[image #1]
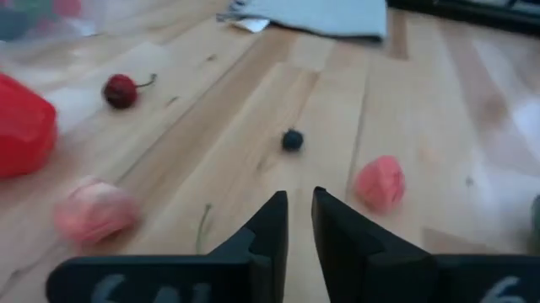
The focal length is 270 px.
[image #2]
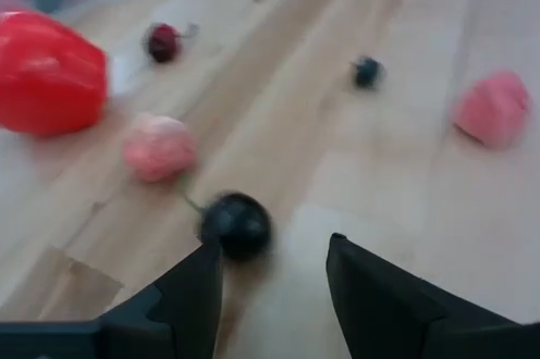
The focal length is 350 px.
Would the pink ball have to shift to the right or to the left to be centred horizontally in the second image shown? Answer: Left
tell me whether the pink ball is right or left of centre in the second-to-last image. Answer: Left
